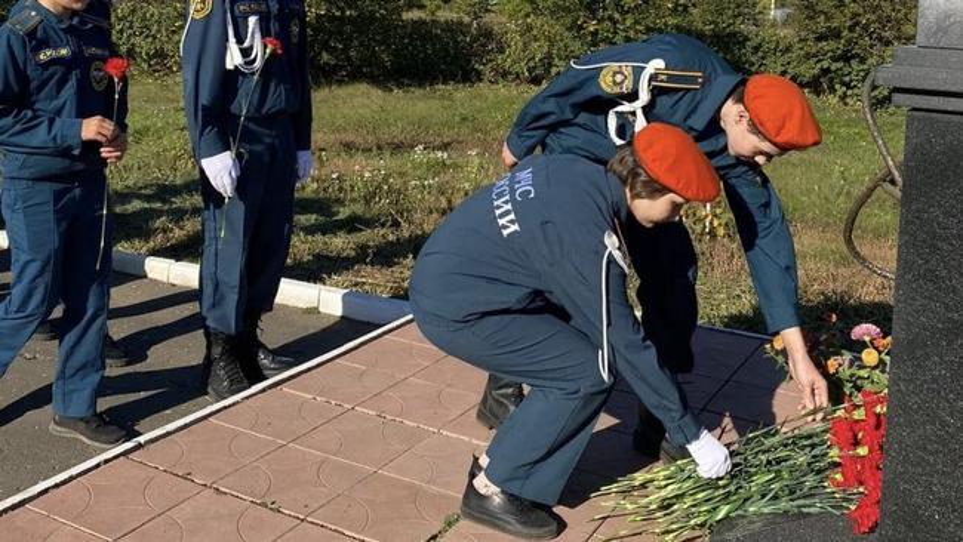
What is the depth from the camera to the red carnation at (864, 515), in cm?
278.7
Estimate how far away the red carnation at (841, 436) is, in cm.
307.4
